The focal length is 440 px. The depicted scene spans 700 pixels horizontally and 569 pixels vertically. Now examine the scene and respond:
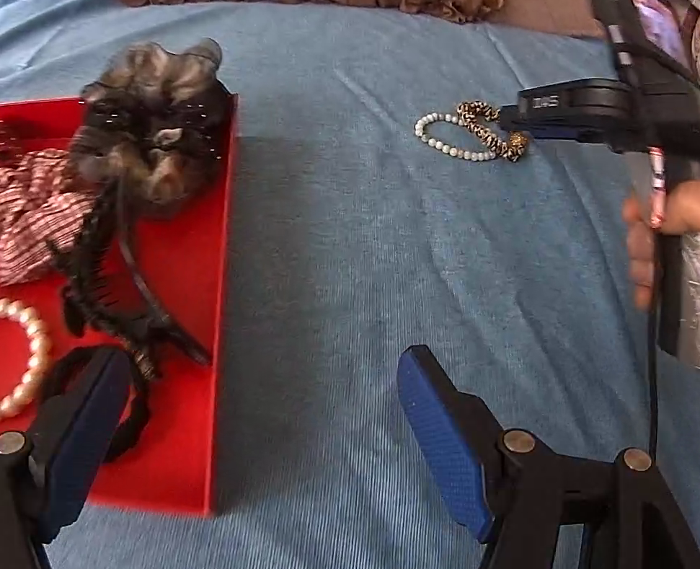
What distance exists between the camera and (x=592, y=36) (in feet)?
1.67

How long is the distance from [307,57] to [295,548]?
35.7 cm

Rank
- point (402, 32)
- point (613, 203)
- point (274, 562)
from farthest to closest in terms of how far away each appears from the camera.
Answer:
point (402, 32) > point (613, 203) > point (274, 562)

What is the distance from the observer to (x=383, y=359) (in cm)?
21.3

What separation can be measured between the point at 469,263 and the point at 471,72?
0.736 feet

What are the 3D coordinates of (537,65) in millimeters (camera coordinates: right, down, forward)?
(217, -227, 413)

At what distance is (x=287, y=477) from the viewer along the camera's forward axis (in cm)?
17.4

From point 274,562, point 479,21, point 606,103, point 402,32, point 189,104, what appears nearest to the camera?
point 274,562

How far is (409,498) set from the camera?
177 millimetres

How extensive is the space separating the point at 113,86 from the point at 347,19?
0.953 ft

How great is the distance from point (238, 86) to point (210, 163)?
120 mm

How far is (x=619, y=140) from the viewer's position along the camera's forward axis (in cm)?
18.9

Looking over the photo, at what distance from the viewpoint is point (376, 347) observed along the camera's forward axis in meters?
0.22

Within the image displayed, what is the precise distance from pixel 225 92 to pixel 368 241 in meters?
0.12

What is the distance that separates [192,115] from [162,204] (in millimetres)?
54

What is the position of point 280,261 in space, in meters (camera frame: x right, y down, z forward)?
(-0.037, -0.012, 0.234)

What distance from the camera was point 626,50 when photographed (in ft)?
0.57

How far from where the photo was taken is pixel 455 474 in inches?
3.23

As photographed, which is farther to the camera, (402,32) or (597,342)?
(402,32)

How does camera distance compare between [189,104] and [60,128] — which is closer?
[189,104]

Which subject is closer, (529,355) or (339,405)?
(339,405)

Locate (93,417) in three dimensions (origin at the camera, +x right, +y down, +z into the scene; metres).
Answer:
(-0.056, 0.032, 0.085)

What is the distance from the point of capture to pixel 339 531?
0.16 m
